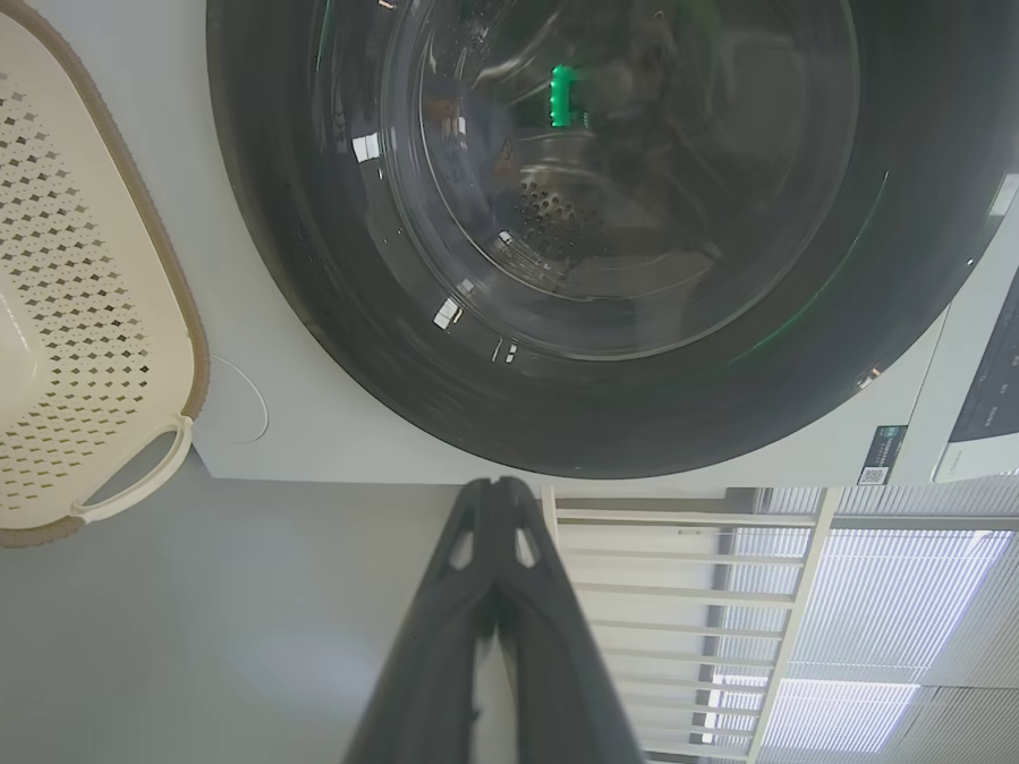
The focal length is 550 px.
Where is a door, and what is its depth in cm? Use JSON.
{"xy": [623, 396], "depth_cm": 41.0}
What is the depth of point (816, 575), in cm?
171.9
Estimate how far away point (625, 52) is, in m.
0.342
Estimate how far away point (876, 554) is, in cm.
162.8
